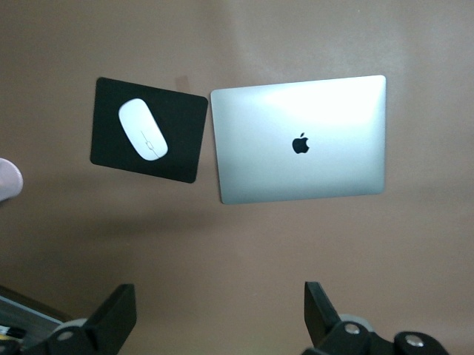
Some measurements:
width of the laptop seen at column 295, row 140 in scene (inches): 8.2
